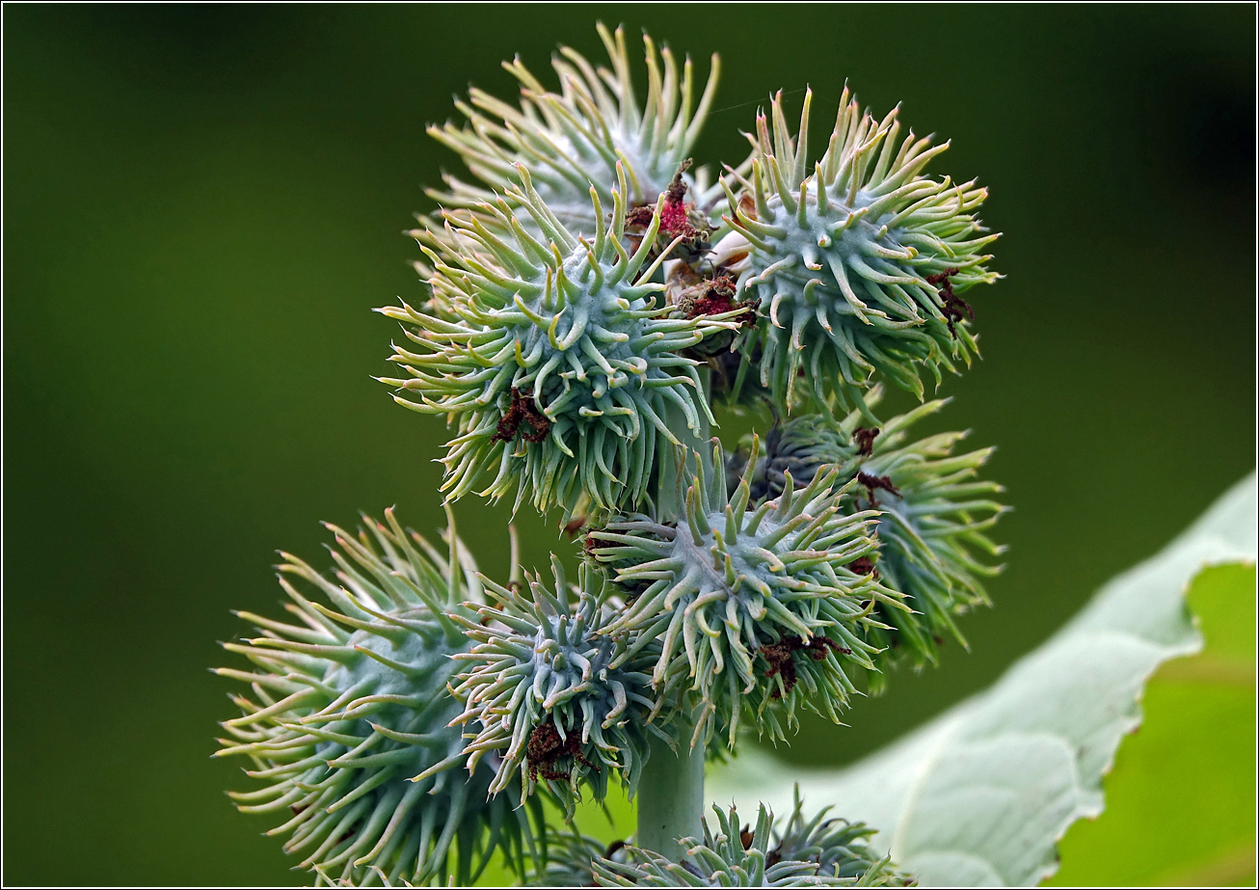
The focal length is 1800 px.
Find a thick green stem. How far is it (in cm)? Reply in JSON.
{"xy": [683, 763], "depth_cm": 14.5}
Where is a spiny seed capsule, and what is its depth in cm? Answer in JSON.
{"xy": [551, 359], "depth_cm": 13.4}
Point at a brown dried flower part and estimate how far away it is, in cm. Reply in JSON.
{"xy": [674, 221], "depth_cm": 14.3}
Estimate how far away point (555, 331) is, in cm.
13.4
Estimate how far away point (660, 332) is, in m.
0.135
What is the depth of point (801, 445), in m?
0.150
